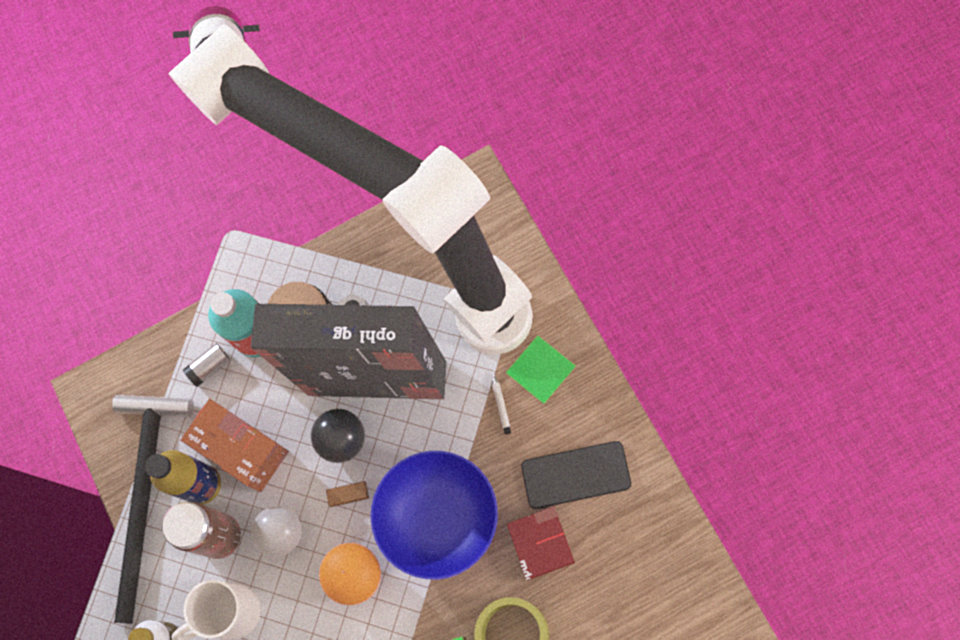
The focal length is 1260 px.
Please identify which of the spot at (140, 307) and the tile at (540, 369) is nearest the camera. The tile at (540, 369)
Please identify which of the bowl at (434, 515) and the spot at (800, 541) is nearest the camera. The bowl at (434, 515)
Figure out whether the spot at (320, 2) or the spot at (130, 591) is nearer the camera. The spot at (130, 591)
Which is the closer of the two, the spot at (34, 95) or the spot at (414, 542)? The spot at (414, 542)
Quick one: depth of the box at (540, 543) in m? 1.67 meters
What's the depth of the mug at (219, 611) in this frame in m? 1.72 meters
